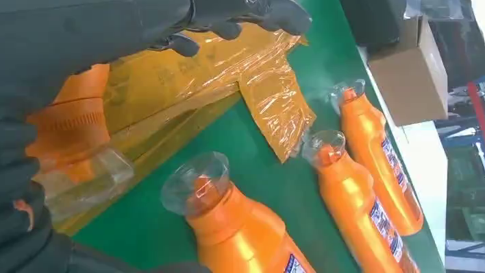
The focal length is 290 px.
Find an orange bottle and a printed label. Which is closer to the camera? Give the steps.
Orange bottle: at (362, 118), depth ≈ 50.1 cm
Printed label: at (380, 223), depth ≈ 40.6 cm
Depths: 40.6 < 50.1
Closer to the camera: printed label
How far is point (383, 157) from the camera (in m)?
0.50
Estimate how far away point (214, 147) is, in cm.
31.2
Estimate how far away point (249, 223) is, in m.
0.24
